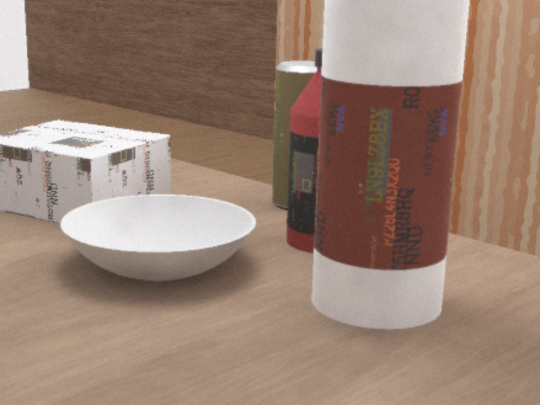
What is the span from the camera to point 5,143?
0.760m

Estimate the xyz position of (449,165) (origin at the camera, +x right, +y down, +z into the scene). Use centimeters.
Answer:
(11.2, -2.3, 54.3)

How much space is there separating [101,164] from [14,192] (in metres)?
0.098

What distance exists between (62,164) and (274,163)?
0.644ft

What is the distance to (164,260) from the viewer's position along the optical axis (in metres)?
0.580

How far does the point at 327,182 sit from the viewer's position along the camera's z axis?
549 millimetres

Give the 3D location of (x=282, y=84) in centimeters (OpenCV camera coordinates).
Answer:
(1.1, -10.6, 77.5)

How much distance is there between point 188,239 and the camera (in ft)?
2.266

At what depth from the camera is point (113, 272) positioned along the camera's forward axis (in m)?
0.616

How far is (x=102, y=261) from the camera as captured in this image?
594mm

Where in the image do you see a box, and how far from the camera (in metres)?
(68, 168), 0.727 metres

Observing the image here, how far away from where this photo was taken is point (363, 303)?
21.64 inches

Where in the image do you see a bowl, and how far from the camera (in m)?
(158,232), 0.697 m

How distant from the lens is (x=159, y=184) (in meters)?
0.809

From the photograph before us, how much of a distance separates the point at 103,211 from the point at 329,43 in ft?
0.828
